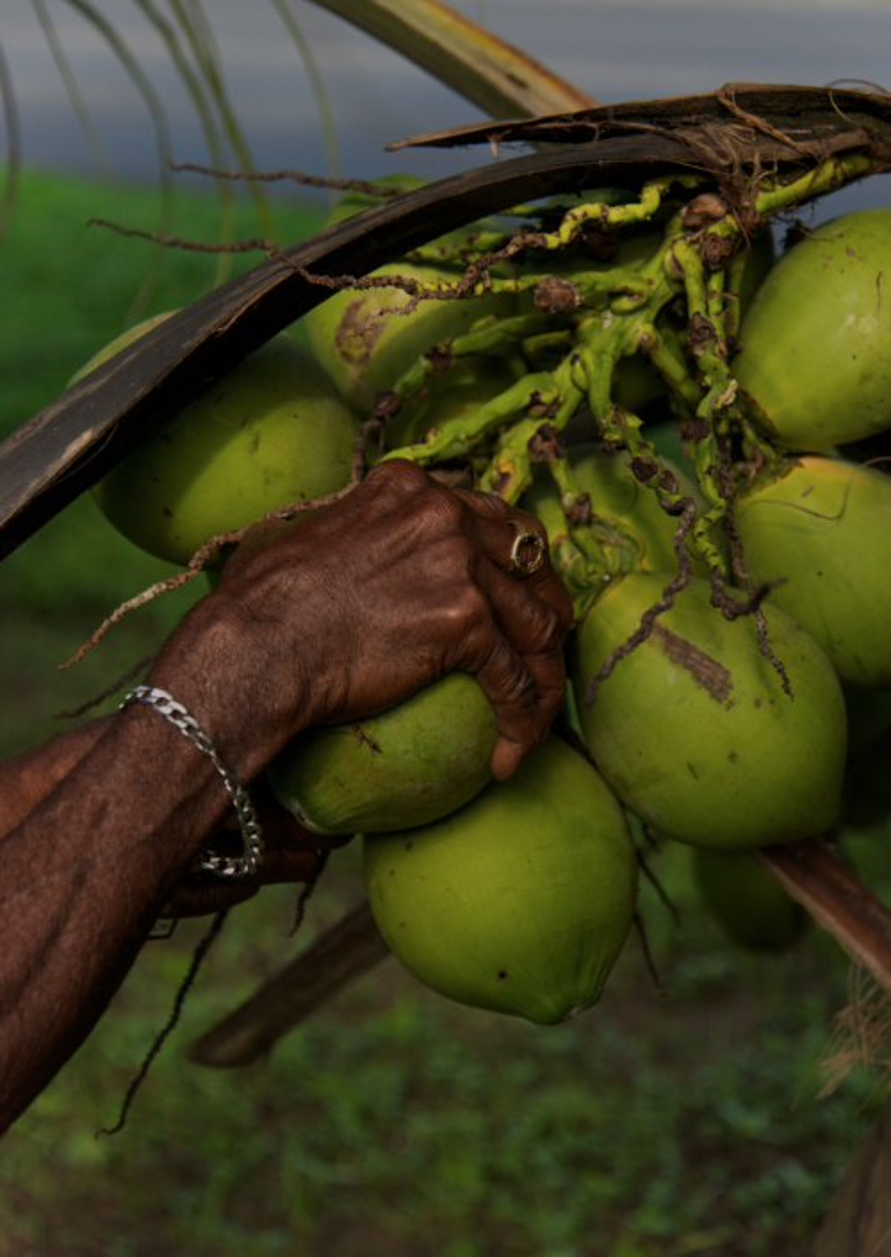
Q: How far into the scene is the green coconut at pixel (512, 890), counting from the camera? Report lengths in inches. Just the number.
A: 25.7
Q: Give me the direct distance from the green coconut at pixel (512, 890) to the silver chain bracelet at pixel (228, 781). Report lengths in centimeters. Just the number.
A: 12.9
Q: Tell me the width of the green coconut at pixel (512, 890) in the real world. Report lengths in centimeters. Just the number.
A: 10.3
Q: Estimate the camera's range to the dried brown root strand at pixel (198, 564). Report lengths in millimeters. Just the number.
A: 653
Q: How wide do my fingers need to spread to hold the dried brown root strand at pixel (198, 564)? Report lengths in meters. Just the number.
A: 0.006
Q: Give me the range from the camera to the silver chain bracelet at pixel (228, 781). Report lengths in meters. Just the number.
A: 0.591
